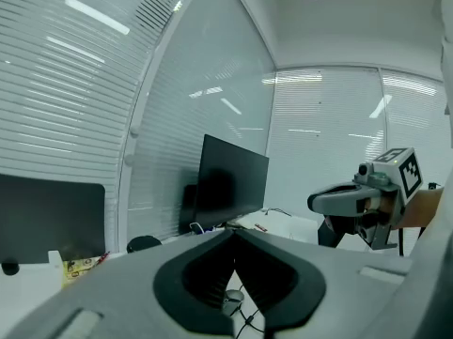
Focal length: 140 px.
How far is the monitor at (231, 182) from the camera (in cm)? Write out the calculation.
Actual size ≈ 37.4 cm
Edge pixels: (226, 221), (236, 145)
Apparent size = √((236 - 226)² + (221 - 145)²) = 77 px
Distance from the camera = focal length × actual size / apparent size = 140 × 37.4 / 77 = 68.0 cm
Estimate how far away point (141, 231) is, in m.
0.466
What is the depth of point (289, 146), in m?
1.419
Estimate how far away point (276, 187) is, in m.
1.429
